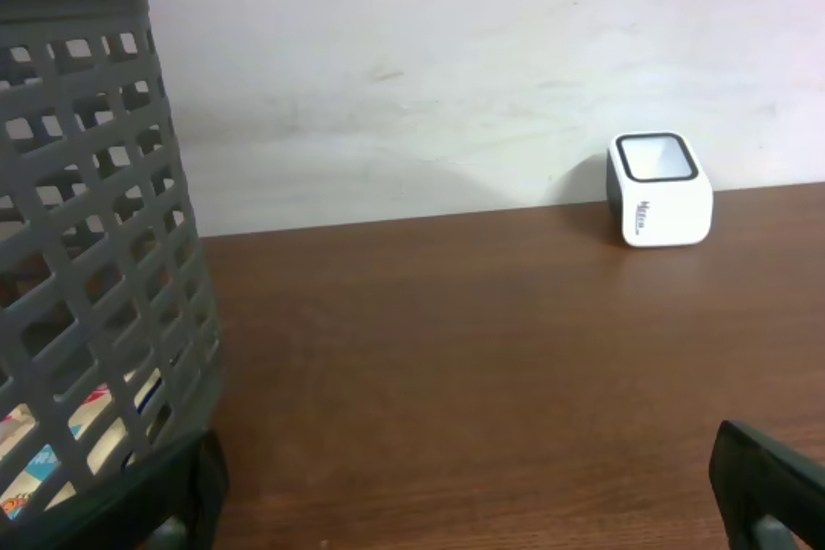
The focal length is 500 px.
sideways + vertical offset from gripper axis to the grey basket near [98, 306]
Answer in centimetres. left 16.2 cm, then down 3.3 cm
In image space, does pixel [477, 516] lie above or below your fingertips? below
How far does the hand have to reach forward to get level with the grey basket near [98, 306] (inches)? ~4.5 in
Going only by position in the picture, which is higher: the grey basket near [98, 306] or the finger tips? the grey basket near [98, 306]
